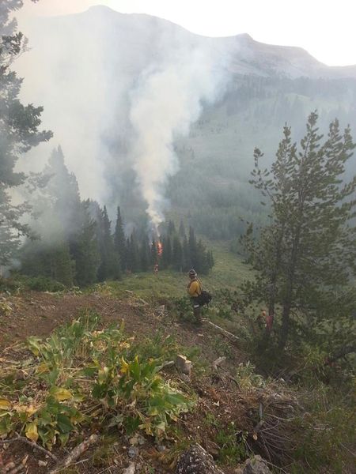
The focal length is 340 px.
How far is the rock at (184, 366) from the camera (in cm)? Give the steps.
Edges: (178, 354), (189, 376)
Real size ≈ 33.3 cm
Apparent size = √((189 - 178)² + (376 - 354)²) = 25 px
Depth = focal length × real size / apparent size = 340 × 33.3 / 25 = 452.9 cm
